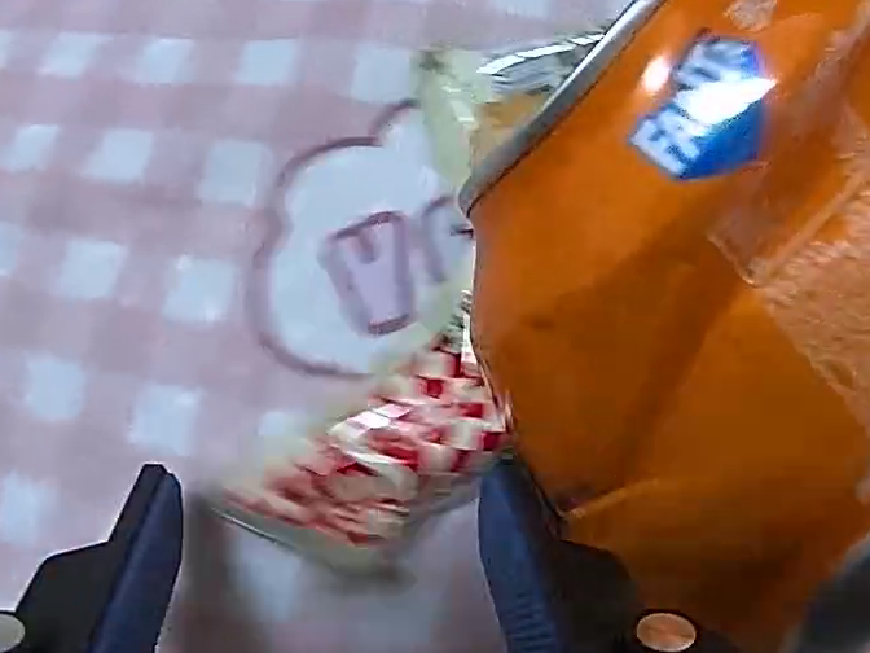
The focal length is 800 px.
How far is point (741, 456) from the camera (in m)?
0.080
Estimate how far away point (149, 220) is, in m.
0.150
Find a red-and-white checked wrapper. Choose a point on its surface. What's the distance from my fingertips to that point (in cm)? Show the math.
Where the fingertips would meet: at (337, 500), depth ≈ 12.9 cm
Red-and-white checked wrapper: at (343, 496), depth ≈ 12.2 cm
Ahead = object depth − fingertip depth = 12.2 − 12.9 = -0.7 cm
Right of the fingertips ≈ 0.1 cm
Down from the fingertips ≈ -0.3 cm
Distance = √(ahead² + right² + down²) = √((-0.7)² + 0.1² + (-0.3)²) = 0.8 cm
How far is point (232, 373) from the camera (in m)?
0.139
